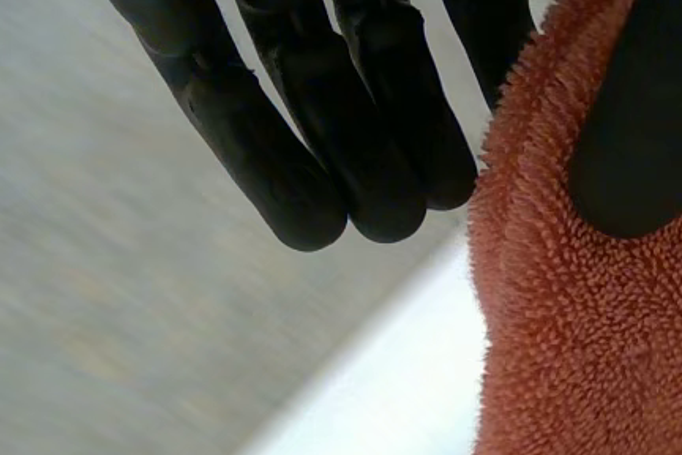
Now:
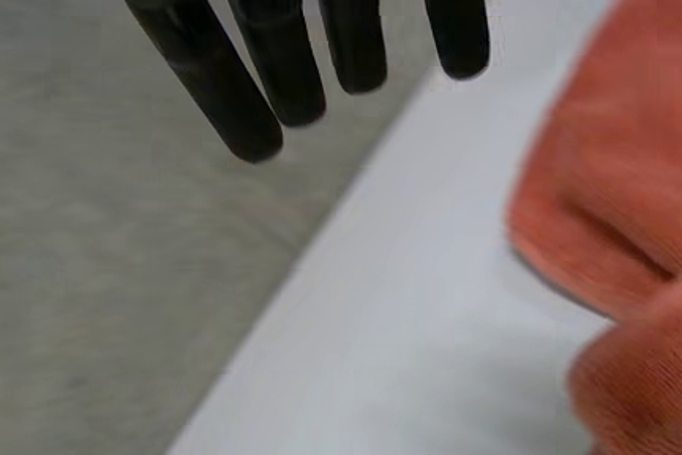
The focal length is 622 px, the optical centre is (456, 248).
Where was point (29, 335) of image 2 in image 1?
[206, 250]
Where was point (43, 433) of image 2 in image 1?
[199, 347]
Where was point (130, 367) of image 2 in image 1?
[286, 302]
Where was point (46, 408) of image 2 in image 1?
[207, 323]
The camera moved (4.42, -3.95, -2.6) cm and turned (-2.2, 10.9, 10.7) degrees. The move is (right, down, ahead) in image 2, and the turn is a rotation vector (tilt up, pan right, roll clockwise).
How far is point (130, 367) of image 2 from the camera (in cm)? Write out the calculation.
In image 1: (286, 302)
Lens distortion: small
Corrected for the turn = (286, 302) rotated by (2.2, -10.9, -10.7) degrees = (164, 325)
Parallax in y = 325 - 367 = -42 px
Pixels from centre = 325 - 248 = 77 px
Depth = (focal length · move down - pixels from centre · move ahead) / parallax = (622 · (-3.95) - 77 · (-2.6)) / (-42) = (-2456.9 - (-200.2)) / (-42) = -2256.7 / (-42) = 53.7 cm
